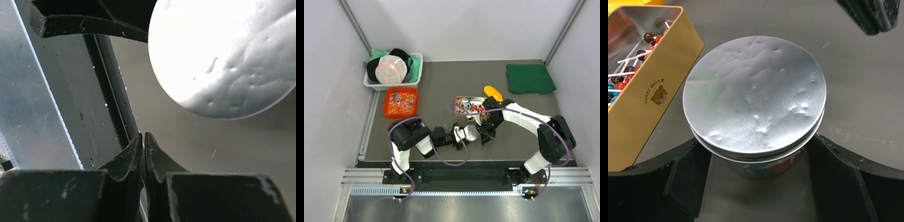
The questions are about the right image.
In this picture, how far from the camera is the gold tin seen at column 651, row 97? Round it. about 18 cm
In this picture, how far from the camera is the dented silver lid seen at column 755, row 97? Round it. about 9 cm
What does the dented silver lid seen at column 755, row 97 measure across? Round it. about 8 cm
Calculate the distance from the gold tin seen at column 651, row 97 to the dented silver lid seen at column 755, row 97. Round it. about 14 cm
